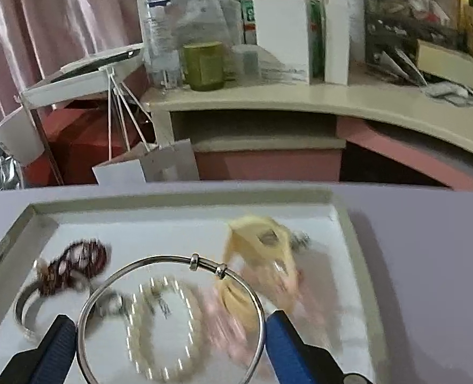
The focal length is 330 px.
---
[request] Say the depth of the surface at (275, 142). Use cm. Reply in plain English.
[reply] In camera coordinates, the surface at (275, 142) has a depth of 65.8 centimetres.
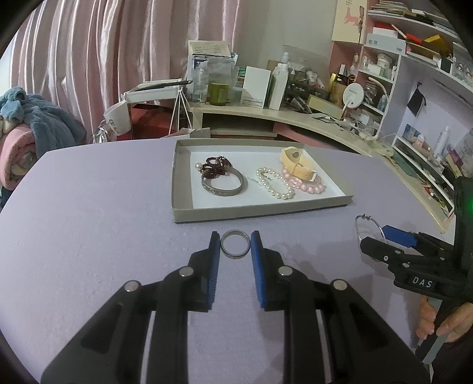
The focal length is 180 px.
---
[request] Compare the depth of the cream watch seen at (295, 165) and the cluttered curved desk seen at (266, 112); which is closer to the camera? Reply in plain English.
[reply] When the cream watch seen at (295, 165) and the cluttered curved desk seen at (266, 112) are compared by distance to the camera, the closer is the cream watch.
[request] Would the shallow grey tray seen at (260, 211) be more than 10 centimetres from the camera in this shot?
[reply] Yes.
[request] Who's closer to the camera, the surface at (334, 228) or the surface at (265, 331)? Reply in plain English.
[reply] Of the surface at (265, 331) and the surface at (334, 228), the one nearer the lens is the surface at (265, 331).
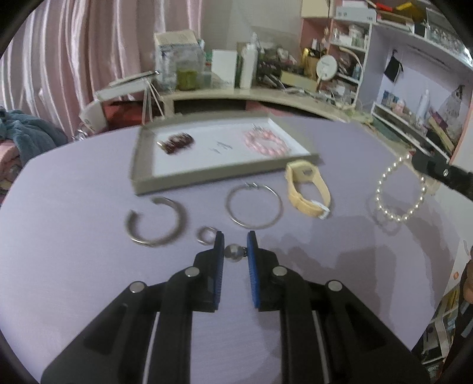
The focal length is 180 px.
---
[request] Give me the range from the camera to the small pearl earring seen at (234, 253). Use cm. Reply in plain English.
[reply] In camera coordinates, the small pearl earring seen at (234, 253) has a depth of 12.6 centimetres.
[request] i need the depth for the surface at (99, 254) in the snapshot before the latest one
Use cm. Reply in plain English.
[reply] Relative to the camera, the surface at (99, 254) in the snapshot before the latest one sits at a depth of 16.5 centimetres.
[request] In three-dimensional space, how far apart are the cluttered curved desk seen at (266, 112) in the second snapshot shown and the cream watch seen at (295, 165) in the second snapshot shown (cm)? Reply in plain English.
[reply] Measured in 3D, the distance from the cluttered curved desk seen at (266, 112) in the second snapshot shown to the cream watch seen at (295, 165) in the second snapshot shown is 51.5 centimetres.
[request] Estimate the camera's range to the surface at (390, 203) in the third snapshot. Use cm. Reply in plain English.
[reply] Judging by eye, the surface at (390, 203) in the third snapshot is 25.2 centimetres from the camera.
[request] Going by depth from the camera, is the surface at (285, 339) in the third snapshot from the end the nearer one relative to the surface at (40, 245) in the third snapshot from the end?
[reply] Yes.
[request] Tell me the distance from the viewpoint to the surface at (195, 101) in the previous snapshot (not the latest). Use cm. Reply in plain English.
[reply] Seen from the camera, the surface at (195, 101) in the previous snapshot (not the latest) lies at a depth of 67.0 centimetres.
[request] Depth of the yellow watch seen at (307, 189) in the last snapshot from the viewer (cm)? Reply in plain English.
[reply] The range from the camera to the yellow watch seen at (307, 189) in the last snapshot is 25.6 centimetres.
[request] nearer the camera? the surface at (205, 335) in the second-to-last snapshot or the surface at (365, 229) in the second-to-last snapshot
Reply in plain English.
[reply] Looking at the surface at (205, 335) in the second-to-last snapshot and the surface at (365, 229) in the second-to-last snapshot, what sits nearer the lens is the surface at (205, 335) in the second-to-last snapshot.
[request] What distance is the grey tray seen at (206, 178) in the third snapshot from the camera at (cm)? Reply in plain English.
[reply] Measured from the camera, the grey tray seen at (206, 178) in the third snapshot is 23.9 centimetres away.
